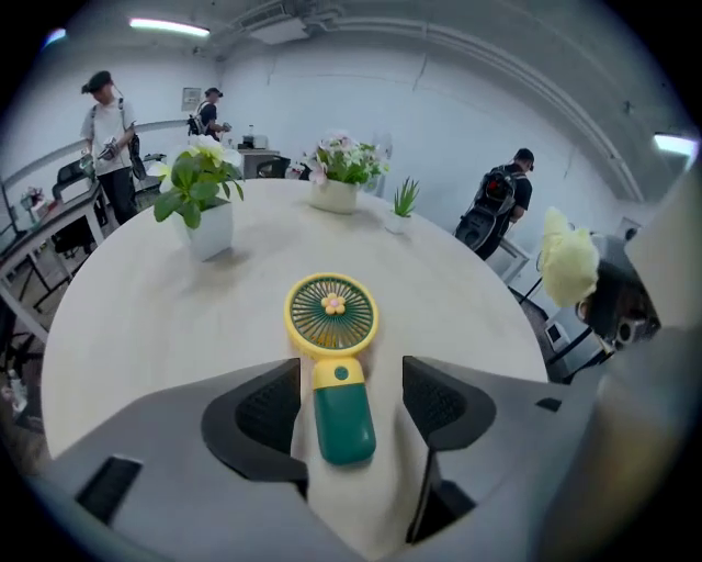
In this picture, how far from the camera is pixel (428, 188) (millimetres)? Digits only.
2120
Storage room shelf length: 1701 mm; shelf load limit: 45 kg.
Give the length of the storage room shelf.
1701 mm
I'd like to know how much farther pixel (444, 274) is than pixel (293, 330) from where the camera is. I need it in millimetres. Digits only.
196
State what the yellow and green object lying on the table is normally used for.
Blowing air to cool someone
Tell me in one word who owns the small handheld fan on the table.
Unknown
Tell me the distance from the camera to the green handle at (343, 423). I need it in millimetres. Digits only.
73
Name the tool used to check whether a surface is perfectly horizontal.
A spirit level
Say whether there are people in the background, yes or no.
Yes, there are people
